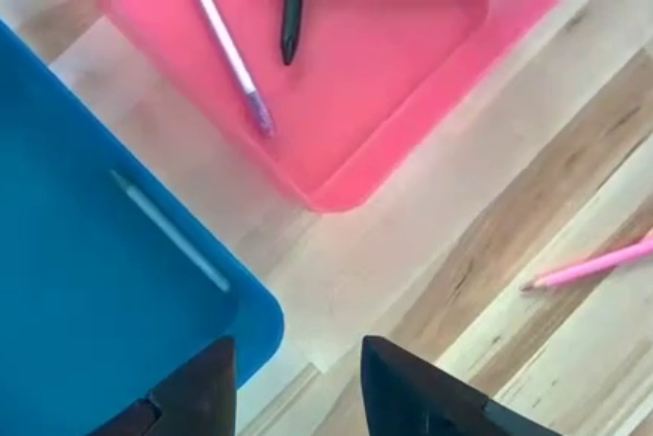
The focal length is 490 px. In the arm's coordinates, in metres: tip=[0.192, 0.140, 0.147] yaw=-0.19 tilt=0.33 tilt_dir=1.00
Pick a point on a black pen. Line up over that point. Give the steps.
Black pen: at (294, 23)
Spot straight below the gripper: (250, 303)
Offset right in the picture ~ 0.026 m
Offset up in the picture ~ 0.147 m
Picture right, in the arm's axes = (cos(yaw), sin(yaw)) = (cos(-0.19), sin(-0.19)) = (0.982, -0.189)
Picture up, in the arm's axes = (-sin(yaw), cos(yaw)) = (0.189, 0.982)
Move = offset right * picture right + offset up * picture up = 0.026 * (0.982, -0.189) + 0.147 * (0.189, 0.982) = (0.053, 0.139) m
Target = tip + move = (0.192, 0.140) + (0.053, 0.139) = (0.245, 0.279) m
Length of the move = sqrt(0.053**2 + 0.139**2) = 0.149 m
Lined up to begin with (within 0.02 m)? 0.149 >= 0.02, so no
